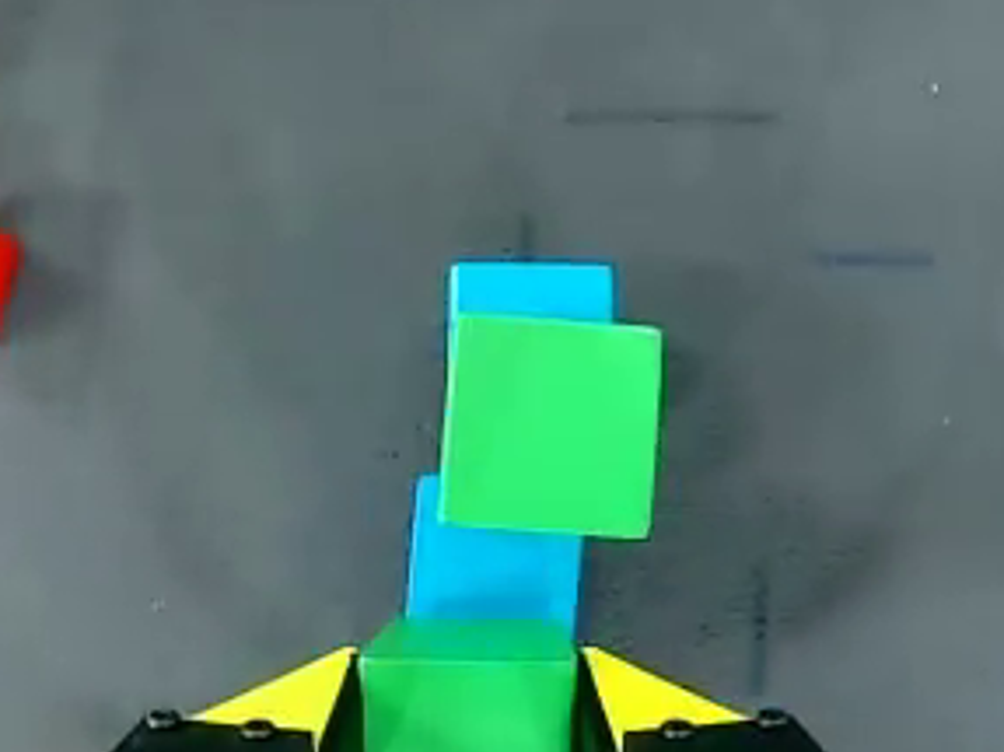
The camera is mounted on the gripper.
### Measure the width of the green cube at <554, 400> from the image. Report lengths in cm.
roughly 2.9 cm

### Can you tell me whether the green cube at <554, 400> or the blue cube at <467, 571> is closer to the camera?
the green cube

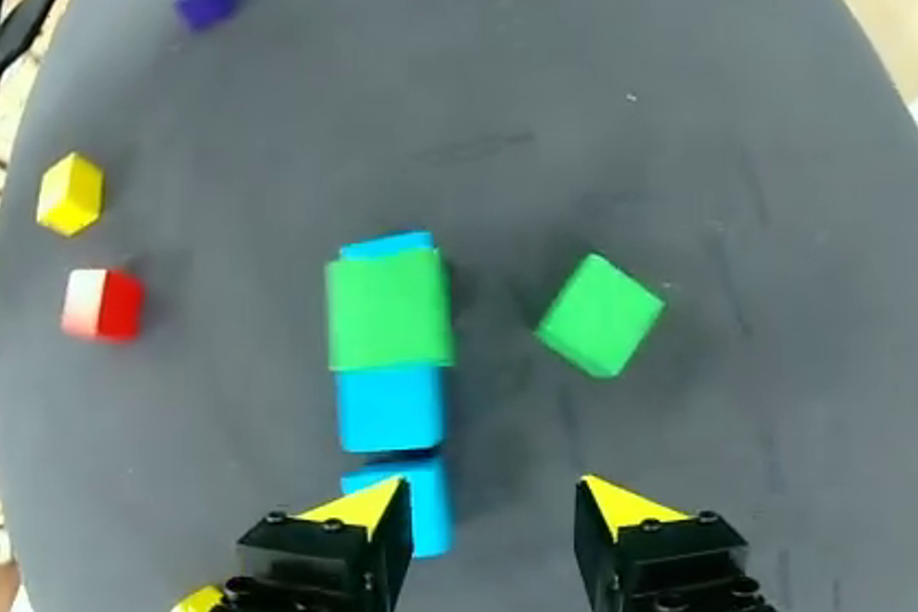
### Measure the width of the small green cube at <599, 319> from the image. Report lengths in cm.
roughly 3.0 cm

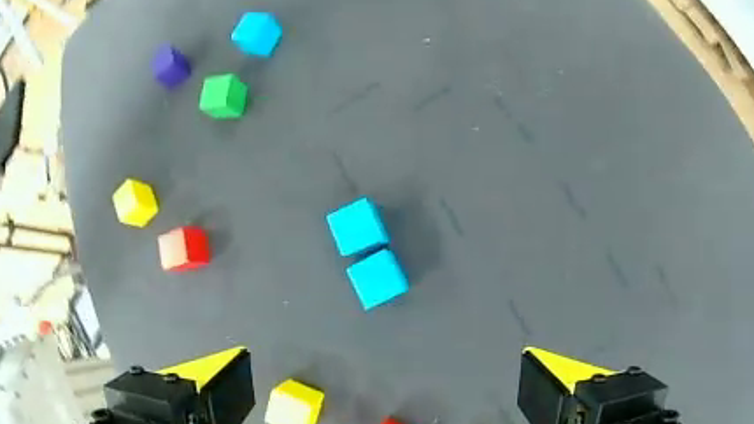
### Measure the width of the blue cube at <377, 279> from the image. Report lengths in cm.
roughly 3.2 cm

